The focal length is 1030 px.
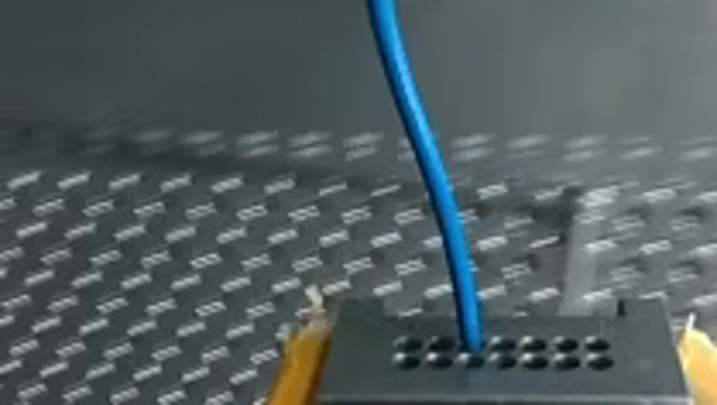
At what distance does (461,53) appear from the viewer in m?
0.355

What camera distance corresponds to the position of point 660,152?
350 mm

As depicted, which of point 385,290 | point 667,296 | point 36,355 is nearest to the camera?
point 667,296

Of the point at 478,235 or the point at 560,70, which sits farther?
the point at 478,235

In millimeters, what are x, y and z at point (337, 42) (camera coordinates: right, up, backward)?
(-7, 56, -365)

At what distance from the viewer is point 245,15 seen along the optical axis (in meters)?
0.369

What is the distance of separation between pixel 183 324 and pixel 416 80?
139mm

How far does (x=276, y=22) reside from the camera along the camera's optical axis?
14.46 inches

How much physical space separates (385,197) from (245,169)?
2.09 inches

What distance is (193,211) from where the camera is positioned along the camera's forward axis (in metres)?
0.401

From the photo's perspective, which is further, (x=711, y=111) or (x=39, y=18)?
(x=39, y=18)

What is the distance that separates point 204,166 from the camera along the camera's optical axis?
39.3 centimetres

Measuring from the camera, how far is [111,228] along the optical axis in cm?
41.1

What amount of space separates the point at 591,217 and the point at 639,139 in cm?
3.4

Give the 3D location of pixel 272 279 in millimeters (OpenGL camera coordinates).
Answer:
(-33, -30, -402)

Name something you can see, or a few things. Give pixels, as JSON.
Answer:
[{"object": "connector", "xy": [506, 375]}]

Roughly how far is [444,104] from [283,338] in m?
0.116

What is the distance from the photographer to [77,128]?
40.0 centimetres
